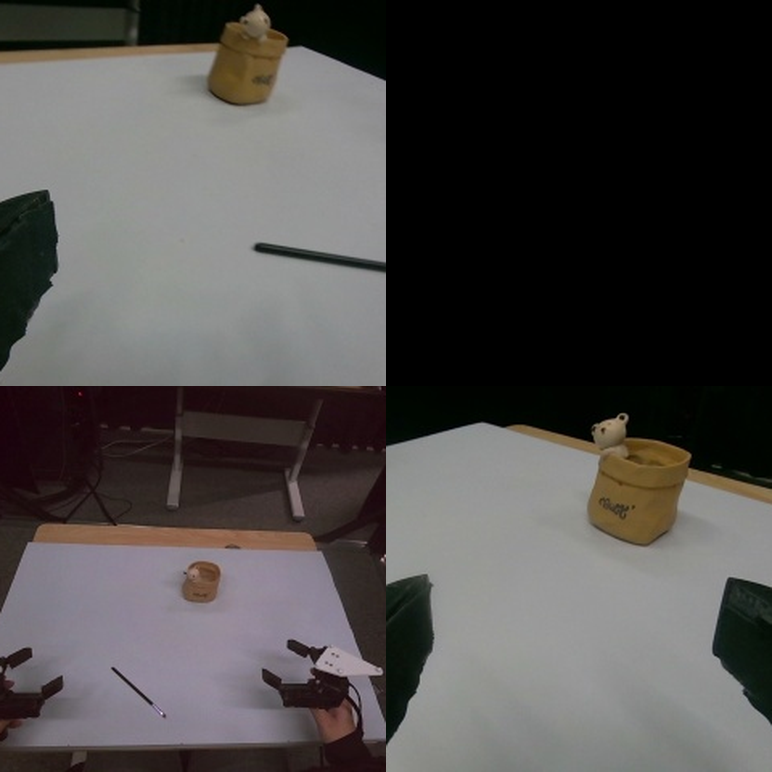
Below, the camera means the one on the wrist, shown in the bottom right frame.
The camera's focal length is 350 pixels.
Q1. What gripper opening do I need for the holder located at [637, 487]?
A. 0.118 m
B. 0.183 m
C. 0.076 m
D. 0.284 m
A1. C

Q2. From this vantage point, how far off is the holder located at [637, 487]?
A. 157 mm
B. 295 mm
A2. B

